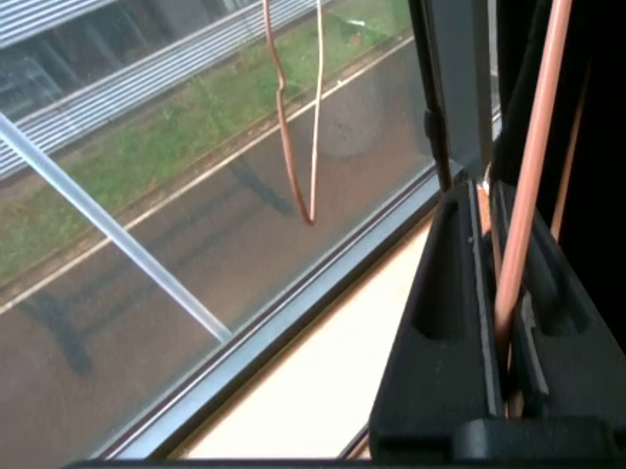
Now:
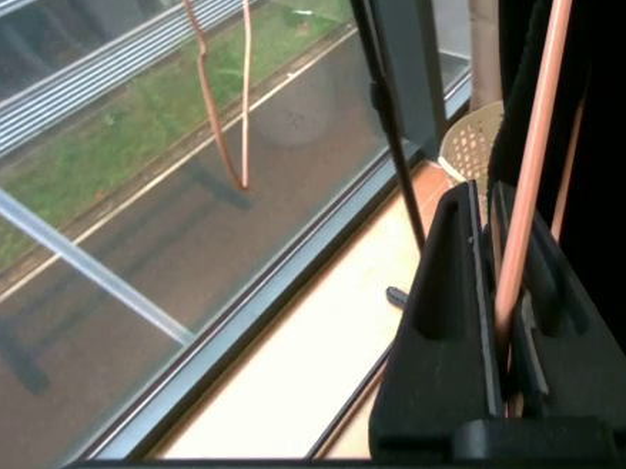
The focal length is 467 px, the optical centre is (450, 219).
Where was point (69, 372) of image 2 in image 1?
[112, 360]
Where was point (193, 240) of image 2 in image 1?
[237, 242]
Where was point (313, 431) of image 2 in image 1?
[335, 443]
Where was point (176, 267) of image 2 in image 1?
[219, 267]
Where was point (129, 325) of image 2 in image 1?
[170, 320]
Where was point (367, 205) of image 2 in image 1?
[406, 221]
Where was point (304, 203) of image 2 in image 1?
[345, 213]
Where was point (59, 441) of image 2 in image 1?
[97, 425]
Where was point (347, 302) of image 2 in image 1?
[379, 316]
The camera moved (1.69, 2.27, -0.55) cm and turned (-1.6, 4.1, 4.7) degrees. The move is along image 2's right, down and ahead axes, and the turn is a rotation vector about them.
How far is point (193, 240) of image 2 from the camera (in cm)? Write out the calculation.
Match in image 1: (237, 242)
Lens distortion: small
Corrected for the turn = (237, 242) rotated by (1.6, -4.1, -4.7) degrees = (198, 249)
Disparity in y = 249 - 240 = 9 px, too small to triangulate
Depth by eye ~ 113.6 cm
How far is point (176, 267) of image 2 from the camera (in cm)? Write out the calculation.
Match in image 1: (219, 267)
Lens distortion: small
Corrected for the turn = (219, 267) rotated by (1.6, -4.1, -4.7) degrees = (181, 276)
Disparity in y = 276 - 267 = 9 px, too small to triangulate
Depth by eye ~ 112.8 cm
